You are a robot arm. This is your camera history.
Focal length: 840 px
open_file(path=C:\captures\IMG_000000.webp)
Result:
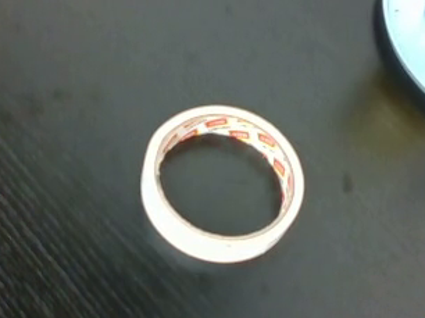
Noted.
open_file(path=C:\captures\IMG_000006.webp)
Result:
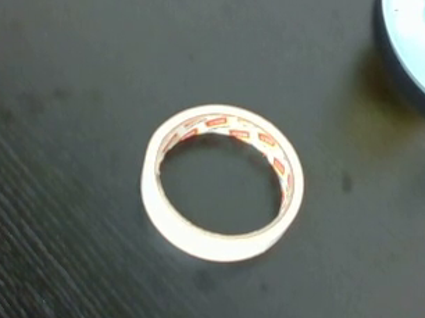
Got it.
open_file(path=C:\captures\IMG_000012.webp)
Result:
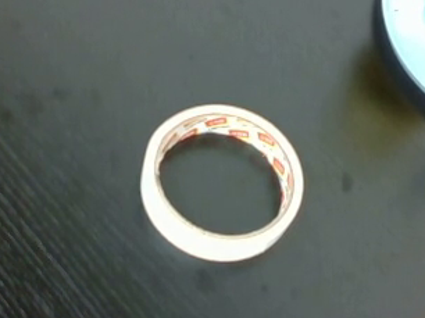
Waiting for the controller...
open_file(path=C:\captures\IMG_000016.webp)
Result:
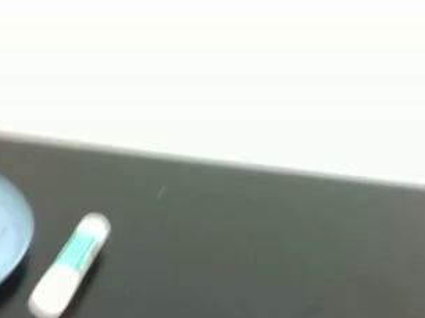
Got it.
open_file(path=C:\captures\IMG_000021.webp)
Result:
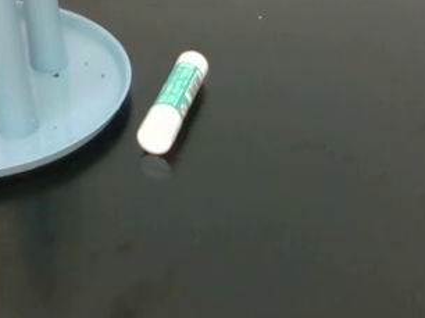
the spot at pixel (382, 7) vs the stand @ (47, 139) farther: spot at pixel (382, 7)
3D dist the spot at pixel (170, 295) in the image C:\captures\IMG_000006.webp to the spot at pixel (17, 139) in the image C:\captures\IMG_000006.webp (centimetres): 12.5
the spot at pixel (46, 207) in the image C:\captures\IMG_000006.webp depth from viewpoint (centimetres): 46.0
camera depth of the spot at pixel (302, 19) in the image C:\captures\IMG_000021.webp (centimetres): 62.3
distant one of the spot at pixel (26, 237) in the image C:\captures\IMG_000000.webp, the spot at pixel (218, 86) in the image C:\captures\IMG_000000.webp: spot at pixel (218, 86) in the image C:\captures\IMG_000000.webp
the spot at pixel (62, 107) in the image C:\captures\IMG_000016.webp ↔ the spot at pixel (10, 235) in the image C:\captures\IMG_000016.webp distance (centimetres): 19.2
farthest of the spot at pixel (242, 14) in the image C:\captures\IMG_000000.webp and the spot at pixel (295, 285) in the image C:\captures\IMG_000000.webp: spot at pixel (242, 14) in the image C:\captures\IMG_000000.webp
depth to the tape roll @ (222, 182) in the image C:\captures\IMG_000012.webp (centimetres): 49.6
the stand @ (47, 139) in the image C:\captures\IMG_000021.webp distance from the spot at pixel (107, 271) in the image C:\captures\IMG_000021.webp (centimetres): 11.6
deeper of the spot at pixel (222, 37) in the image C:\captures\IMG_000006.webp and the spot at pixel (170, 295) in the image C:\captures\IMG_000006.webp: spot at pixel (222, 37) in the image C:\captures\IMG_000006.webp
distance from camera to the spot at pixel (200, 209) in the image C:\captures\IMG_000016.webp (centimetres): 62.2
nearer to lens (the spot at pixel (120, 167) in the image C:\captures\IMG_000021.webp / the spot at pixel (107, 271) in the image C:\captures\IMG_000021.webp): spot at pixel (107, 271) in the image C:\captures\IMG_000021.webp
